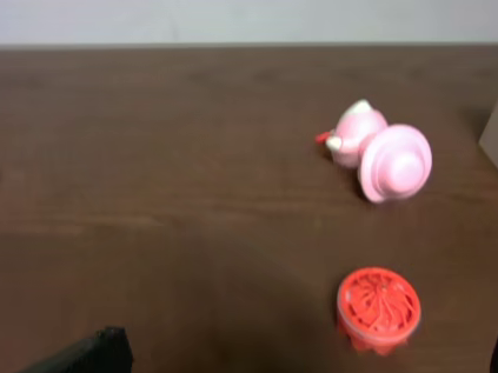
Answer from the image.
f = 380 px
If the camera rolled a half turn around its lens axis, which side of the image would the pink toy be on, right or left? left
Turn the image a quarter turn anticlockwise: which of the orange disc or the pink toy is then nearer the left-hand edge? the pink toy
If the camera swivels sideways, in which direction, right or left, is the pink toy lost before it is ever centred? left
